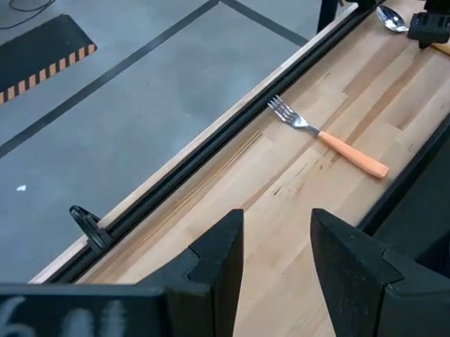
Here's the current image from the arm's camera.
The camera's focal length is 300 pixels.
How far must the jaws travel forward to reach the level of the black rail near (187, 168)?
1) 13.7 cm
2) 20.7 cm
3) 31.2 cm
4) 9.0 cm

3

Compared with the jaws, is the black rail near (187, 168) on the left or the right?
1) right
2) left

2

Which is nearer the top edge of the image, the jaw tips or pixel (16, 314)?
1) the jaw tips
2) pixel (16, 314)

1

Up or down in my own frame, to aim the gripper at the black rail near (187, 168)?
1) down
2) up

1

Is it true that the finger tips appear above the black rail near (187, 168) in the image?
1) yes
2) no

2

